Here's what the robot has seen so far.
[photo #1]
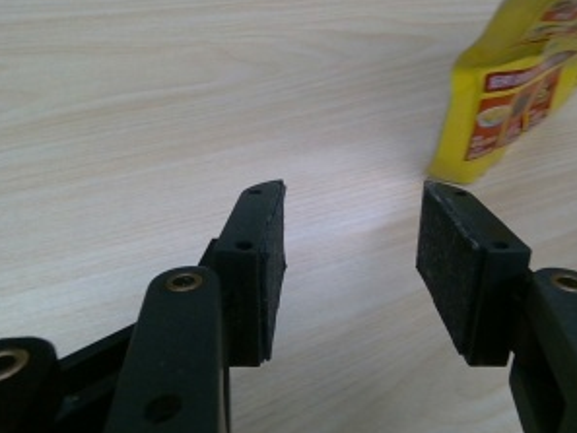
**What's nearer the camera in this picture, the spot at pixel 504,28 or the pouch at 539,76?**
Out of the spot at pixel 504,28 and the pouch at 539,76, closest to the camera is the spot at pixel 504,28.

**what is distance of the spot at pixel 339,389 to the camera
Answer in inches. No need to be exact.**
The distance between the lens and the spot at pixel 339,389 is 5 inches.

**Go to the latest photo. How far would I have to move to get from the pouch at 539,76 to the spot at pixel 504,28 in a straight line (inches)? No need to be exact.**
The segment joining the pouch at 539,76 and the spot at pixel 504,28 has a length of 2 inches.

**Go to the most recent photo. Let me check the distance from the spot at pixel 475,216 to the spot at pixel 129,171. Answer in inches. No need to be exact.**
Going straight from the spot at pixel 475,216 to the spot at pixel 129,171 covers 5 inches.

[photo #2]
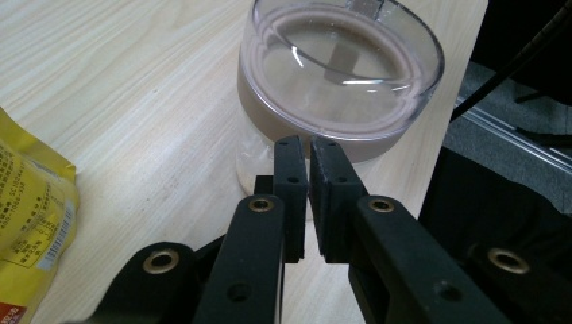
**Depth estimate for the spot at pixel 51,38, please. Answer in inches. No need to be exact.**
In camera coordinates, the spot at pixel 51,38 has a depth of 9 inches.

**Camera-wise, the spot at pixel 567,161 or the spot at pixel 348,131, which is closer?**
The nearer to the camera, of the spot at pixel 567,161 and the spot at pixel 348,131, is the spot at pixel 348,131.

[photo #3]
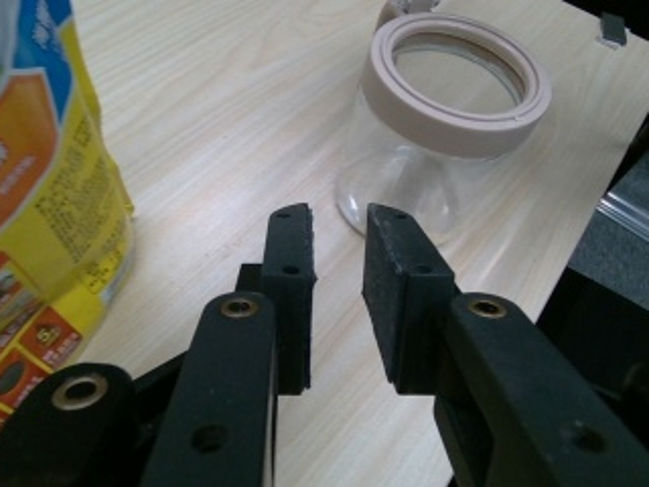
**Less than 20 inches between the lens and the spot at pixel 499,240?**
Yes.

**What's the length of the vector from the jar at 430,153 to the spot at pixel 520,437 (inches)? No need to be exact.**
The Euclidean distance from the jar at 430,153 to the spot at pixel 520,437 measures 6 inches.

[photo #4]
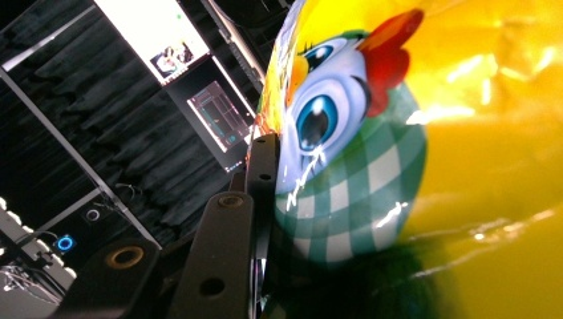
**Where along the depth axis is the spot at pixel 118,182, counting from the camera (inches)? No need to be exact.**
The image puts the spot at pixel 118,182 at a depth of 83 inches.

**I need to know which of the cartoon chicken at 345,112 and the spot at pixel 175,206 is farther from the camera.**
For the cartoon chicken at 345,112 versus the spot at pixel 175,206, the deeper object is the spot at pixel 175,206.

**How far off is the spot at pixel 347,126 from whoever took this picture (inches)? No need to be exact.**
Judging by eye, the spot at pixel 347,126 is 3 inches from the camera.

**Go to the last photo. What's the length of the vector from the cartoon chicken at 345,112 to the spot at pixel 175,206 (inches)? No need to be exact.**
Measured point to point, the cartoon chicken at 345,112 and the spot at pixel 175,206 are 91 inches apart.

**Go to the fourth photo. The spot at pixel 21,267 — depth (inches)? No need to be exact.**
Judging by eye, the spot at pixel 21,267 is 61 inches from the camera.

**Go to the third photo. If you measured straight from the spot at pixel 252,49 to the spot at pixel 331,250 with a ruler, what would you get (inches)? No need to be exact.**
The spot at pixel 252,49 and the spot at pixel 331,250 are 7 inches apart.

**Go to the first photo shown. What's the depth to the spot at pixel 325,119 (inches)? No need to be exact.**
Seen from the camera, the spot at pixel 325,119 lies at a depth of 7 inches.

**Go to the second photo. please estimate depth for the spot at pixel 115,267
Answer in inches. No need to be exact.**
Along the camera's viewing axis, the spot at pixel 115,267 is 6 inches out.

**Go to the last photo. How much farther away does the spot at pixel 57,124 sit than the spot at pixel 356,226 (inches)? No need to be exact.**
Seen from the camera, the spot at pixel 57,124 lies further off than the spot at pixel 356,226 by about 77 inches.

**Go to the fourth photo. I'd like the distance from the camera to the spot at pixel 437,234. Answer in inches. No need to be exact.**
The depth of the spot at pixel 437,234 is 2 inches.

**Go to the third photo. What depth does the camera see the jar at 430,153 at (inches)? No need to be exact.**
The camera depth at the jar at 430,153 is 8 inches.

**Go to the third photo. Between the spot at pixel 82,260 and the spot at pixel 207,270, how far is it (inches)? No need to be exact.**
The actual distance between the spot at pixel 207,270 and the spot at pixel 82,260 is close to 3 inches.

